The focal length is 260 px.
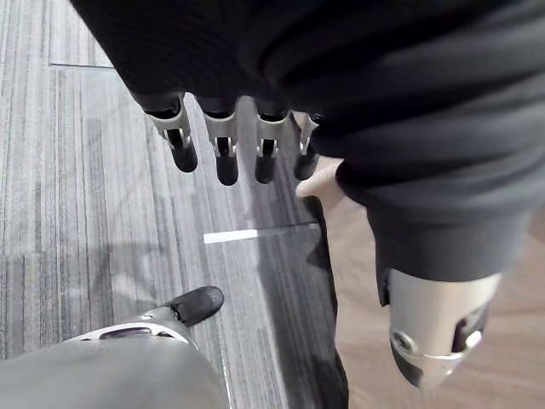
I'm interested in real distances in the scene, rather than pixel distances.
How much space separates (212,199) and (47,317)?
427mm

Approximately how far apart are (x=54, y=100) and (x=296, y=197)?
683 millimetres

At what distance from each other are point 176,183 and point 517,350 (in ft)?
2.30

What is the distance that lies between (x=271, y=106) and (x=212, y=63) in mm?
60

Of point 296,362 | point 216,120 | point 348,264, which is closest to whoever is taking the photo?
point 216,120

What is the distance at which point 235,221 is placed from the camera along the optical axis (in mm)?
698

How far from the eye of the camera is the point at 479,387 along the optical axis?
0.938ft

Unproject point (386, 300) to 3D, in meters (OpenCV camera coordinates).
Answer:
(0.034, 0.028, 0.083)

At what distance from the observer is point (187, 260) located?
641 mm

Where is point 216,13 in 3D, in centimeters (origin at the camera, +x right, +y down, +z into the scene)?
(-1.3, -4.2, 5.5)

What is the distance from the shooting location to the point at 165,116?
0.12 m

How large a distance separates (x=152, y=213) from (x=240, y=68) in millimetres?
657

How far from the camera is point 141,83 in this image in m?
0.09

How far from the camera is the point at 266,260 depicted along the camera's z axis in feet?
2.28

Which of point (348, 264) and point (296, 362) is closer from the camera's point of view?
point (348, 264)

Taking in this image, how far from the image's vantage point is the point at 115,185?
0.64 metres

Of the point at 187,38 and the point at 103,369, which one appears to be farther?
the point at 103,369

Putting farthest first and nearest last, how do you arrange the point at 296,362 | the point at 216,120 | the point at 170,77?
the point at 296,362
the point at 216,120
the point at 170,77

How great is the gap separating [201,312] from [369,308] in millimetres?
336

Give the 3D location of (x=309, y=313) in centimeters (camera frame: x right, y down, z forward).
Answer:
(8.0, 27.1, 69.2)

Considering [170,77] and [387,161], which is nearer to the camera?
[387,161]

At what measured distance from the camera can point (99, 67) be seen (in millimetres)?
713

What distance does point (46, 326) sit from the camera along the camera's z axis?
1.745 ft
